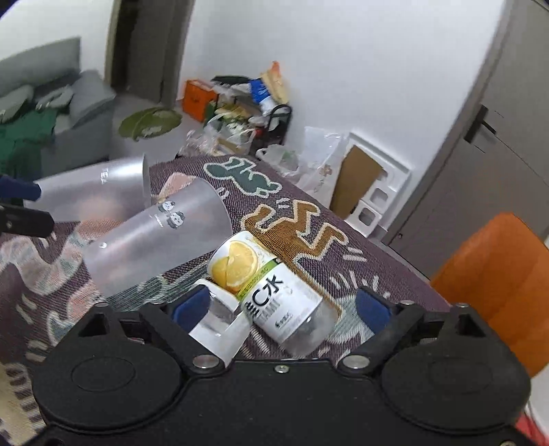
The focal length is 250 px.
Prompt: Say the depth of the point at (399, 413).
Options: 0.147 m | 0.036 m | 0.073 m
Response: 0.036 m

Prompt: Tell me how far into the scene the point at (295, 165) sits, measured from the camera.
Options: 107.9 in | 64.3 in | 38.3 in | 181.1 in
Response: 64.3 in

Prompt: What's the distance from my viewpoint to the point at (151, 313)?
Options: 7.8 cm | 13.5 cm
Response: 7.8 cm

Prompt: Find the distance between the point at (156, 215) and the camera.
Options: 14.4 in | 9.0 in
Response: 9.0 in

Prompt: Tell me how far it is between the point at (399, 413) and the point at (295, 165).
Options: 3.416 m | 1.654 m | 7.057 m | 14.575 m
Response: 1.654 m

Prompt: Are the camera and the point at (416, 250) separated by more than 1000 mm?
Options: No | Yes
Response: Yes

